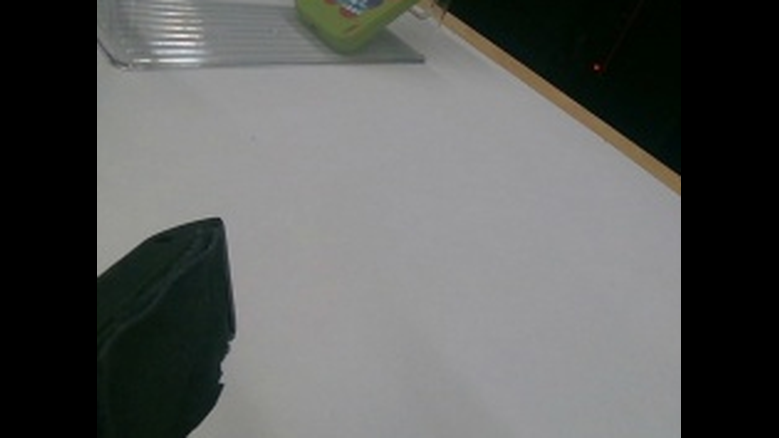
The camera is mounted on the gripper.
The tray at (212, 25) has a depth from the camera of 34.5 centimeters.
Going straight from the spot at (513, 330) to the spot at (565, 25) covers 151.9 centimeters.
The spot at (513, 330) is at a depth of 24.9 centimeters.
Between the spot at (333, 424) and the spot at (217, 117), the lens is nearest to the spot at (333, 424).
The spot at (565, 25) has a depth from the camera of 155.1 centimeters.
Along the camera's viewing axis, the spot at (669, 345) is 27.7 centimeters out.
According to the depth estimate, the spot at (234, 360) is 19.3 centimeters from the camera.
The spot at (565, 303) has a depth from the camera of 27.5 centimeters.
